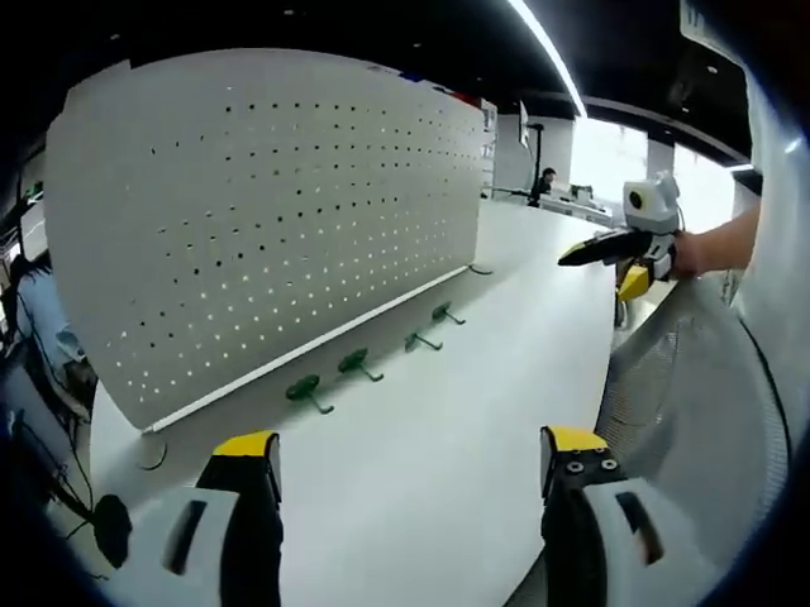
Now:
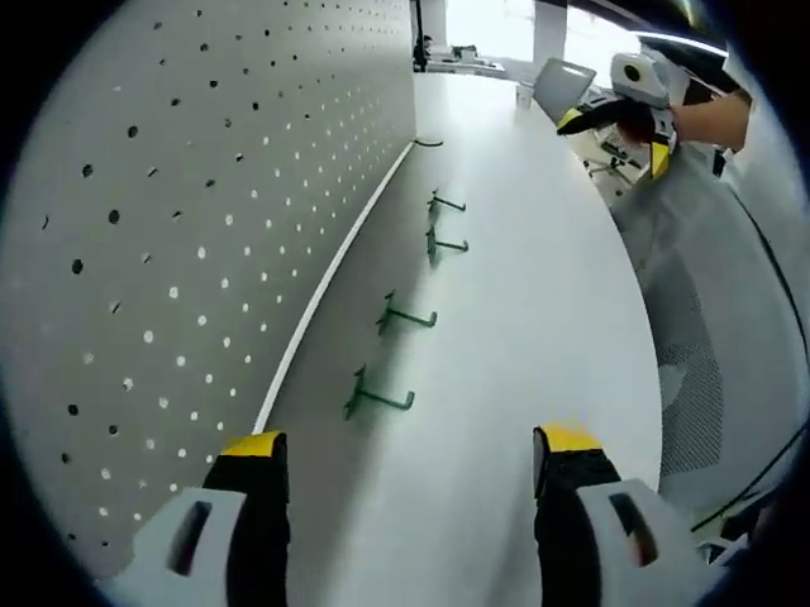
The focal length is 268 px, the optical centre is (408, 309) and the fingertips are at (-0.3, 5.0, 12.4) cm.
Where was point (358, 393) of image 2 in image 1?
[305, 392]
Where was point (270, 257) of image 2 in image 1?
[283, 302]
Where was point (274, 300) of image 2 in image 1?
[276, 327]
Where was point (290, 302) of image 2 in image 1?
[287, 336]
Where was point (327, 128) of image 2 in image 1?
[369, 235]
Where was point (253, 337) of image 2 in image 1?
[252, 337]
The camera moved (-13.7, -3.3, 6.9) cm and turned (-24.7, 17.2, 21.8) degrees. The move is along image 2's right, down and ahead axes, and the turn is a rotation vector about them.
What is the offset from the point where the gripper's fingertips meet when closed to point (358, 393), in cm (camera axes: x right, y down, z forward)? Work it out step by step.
Match in image 1: (305, 392)
Lens distortion: small
Without the rotation = (305, 392) rotated by (24.7, -17.2, -21.8) degrees = (233, 330)
Parallax in x = 233 - 358 = -125 px
Pixels from centre = 233 - 408 = -175 px
Depth = (focal length * move right - pixels from centre * move ahead) / parallax = (268 * (-13.7) - (-175) * 6.9) / (-125) = (-3671.6 - (-1207.5)) / (-125) = -2464.1 / (-125) = 19.7 cm
Right of the camera ~ -3.8 cm
Down from the camera ~ 6.5 cm
From the fingertips = (right, down, depth) - fingertips = (-3.8, 6.5, 19.7) - (-0.3, 5.0, 12.4) = (-3.5, 1.5, 7.3) cm
Between the fingers? no
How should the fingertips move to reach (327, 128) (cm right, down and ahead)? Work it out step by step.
Match in image 1: (369, 235)
Lens distortion: too large to triangulate
Estimated depth ~ 18.4 cm
Right of the camera ~ -7.0 cm
Down from the camera ~ -15.5 cm
From the fingertips = (right, down, depth) - fingertips = (-7.0, -15.5, 18.4) - (-0.3, 5.0, 12.4) = (-6.7, -20.5, 6.0) cm
Between the fingers? no
